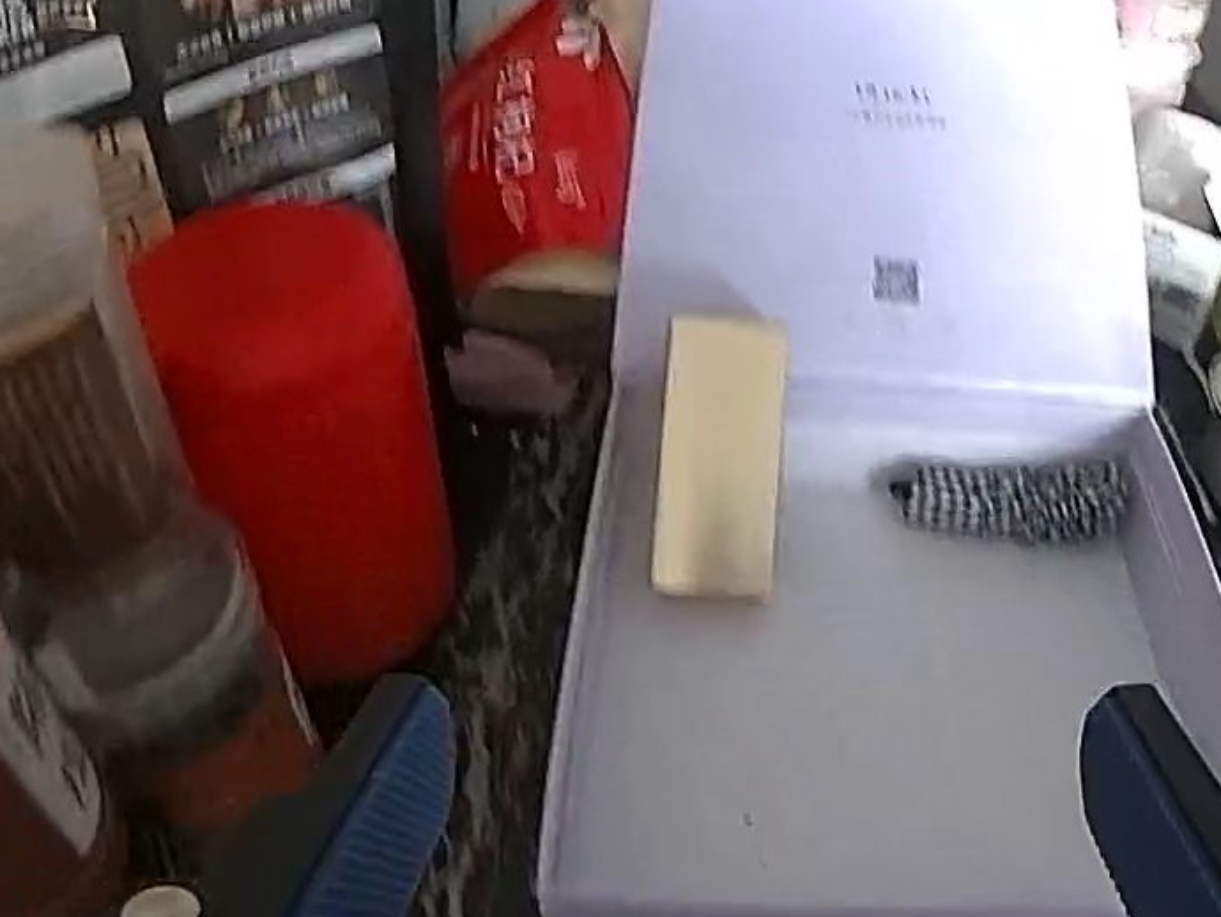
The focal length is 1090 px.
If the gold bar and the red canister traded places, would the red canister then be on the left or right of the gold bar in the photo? right
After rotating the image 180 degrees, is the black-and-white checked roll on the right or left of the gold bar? left
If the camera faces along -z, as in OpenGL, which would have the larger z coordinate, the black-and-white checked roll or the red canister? the red canister
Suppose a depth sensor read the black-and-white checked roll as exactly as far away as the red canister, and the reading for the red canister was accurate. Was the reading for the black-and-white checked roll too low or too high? too low
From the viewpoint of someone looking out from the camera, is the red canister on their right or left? left
